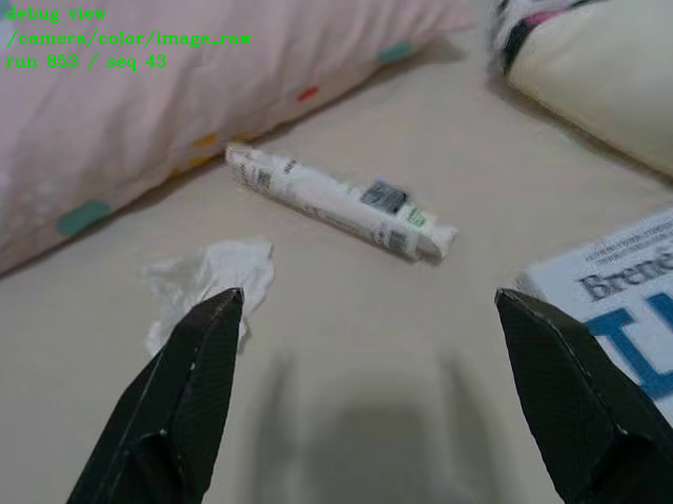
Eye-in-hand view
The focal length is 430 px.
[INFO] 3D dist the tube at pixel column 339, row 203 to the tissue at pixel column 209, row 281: 0.081 meters
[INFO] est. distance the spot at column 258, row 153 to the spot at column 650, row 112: 0.226 meters
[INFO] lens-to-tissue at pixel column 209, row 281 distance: 0.221 meters
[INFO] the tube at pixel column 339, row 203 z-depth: 0.240 meters
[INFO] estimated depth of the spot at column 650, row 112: 0.238 meters
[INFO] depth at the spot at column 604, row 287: 0.202 meters
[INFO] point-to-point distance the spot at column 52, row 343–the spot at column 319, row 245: 0.142 meters
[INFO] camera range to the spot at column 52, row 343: 0.210 meters
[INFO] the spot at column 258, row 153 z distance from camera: 0.265 meters
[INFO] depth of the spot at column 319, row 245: 0.240 meters
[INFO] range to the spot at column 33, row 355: 0.207 meters
